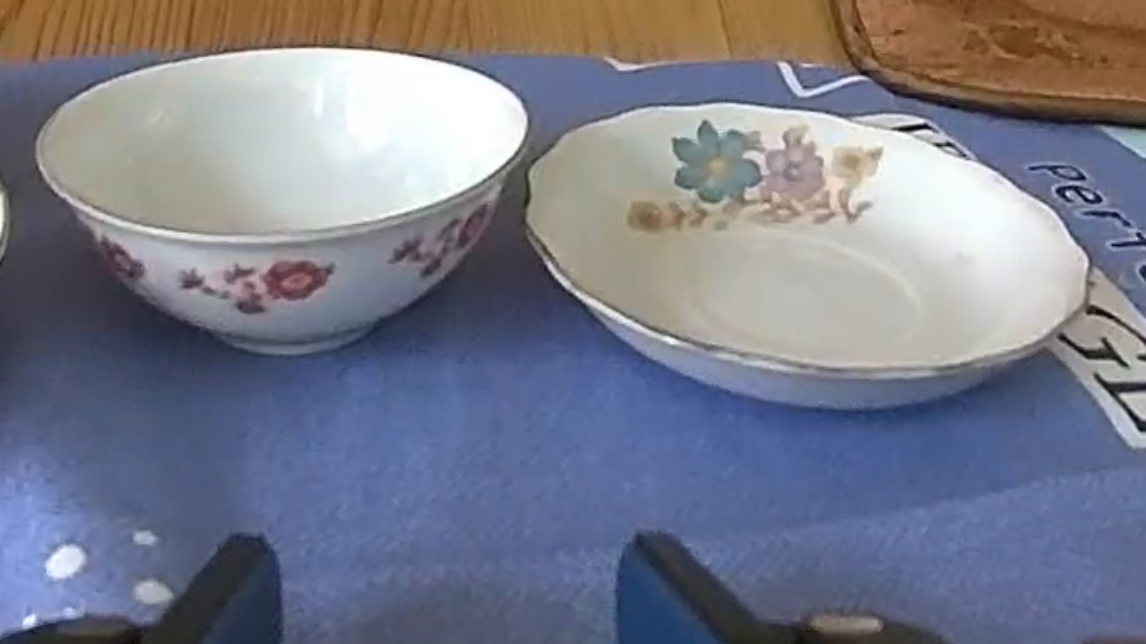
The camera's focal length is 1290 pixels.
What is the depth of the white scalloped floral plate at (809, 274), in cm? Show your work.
Real size ≈ 11.1 cm
Edges: (524, 217), (1083, 300)
Size in the image = √((1083 − 524)² + (300 − 217)²) = 565 px
Distance from the camera = focal length × real size ÷ size in the image = 1290 × 11.1 ÷ 565 = 25.3 cm
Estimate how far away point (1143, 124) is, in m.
0.38
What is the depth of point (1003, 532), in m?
0.20
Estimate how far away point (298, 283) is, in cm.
20.8
